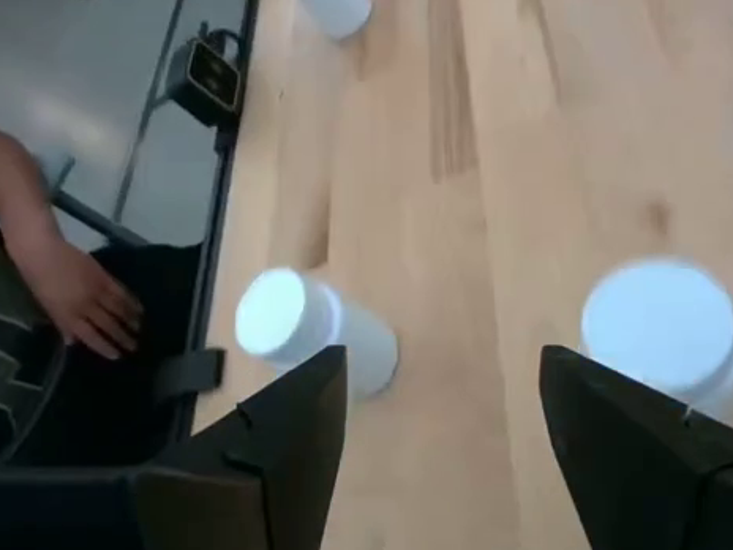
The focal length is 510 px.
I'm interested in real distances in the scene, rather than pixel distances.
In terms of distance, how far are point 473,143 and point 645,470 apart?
229 mm

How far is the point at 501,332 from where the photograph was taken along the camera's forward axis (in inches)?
8.82

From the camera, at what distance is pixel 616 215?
216mm

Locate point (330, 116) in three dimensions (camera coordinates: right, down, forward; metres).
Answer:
(-0.024, -0.107, 0.347)

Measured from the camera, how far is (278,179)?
351mm

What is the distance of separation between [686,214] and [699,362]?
9.9cm

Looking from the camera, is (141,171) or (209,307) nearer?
(209,307)

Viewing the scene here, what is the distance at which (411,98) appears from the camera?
1.020ft

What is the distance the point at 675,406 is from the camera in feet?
0.237

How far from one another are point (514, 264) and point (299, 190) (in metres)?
0.159

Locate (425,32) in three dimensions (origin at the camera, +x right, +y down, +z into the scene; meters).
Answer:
(0.039, -0.157, 0.328)

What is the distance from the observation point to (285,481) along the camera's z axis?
0.217 feet

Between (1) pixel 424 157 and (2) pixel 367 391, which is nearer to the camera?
(2) pixel 367 391

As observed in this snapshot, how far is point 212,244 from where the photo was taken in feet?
1.189

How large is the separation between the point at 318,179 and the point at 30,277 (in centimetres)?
32.5

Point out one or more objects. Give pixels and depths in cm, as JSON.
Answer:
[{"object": "bottle", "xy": [305, 332], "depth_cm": 20.5}]

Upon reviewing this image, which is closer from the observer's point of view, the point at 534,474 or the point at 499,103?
the point at 534,474

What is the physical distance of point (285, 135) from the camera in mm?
366
